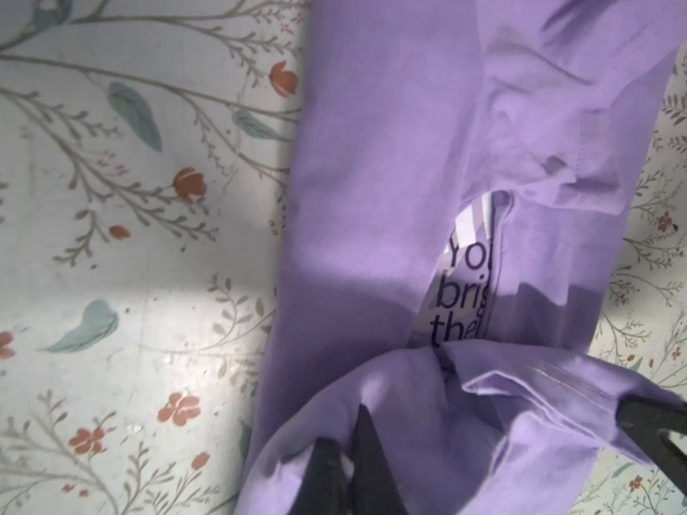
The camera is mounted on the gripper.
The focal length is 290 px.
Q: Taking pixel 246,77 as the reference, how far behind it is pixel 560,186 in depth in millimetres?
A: roughly 28 millimeters
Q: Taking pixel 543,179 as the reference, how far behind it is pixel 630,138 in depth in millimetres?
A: roughly 24 millimeters
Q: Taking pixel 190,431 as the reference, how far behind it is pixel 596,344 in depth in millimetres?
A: roughly 78 millimeters
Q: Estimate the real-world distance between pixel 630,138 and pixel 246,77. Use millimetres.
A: roughly 198 millimeters
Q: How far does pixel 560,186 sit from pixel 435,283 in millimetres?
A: roughly 74 millimeters
